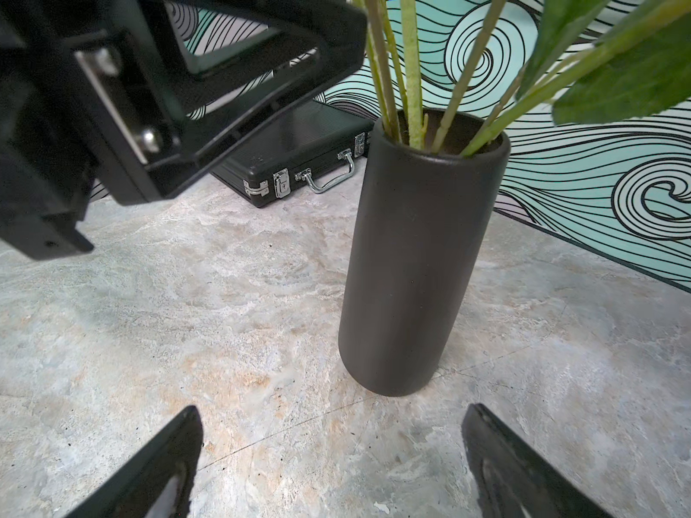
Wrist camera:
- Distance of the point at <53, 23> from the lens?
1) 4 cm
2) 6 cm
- 2
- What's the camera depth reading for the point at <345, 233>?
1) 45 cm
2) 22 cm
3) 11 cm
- 1
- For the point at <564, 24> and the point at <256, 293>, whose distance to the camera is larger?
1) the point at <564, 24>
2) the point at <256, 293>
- 2
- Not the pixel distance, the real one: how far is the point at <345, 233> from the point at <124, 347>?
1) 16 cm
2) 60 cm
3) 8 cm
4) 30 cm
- 4
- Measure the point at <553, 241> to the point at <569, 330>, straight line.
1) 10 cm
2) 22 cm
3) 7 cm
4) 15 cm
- 4
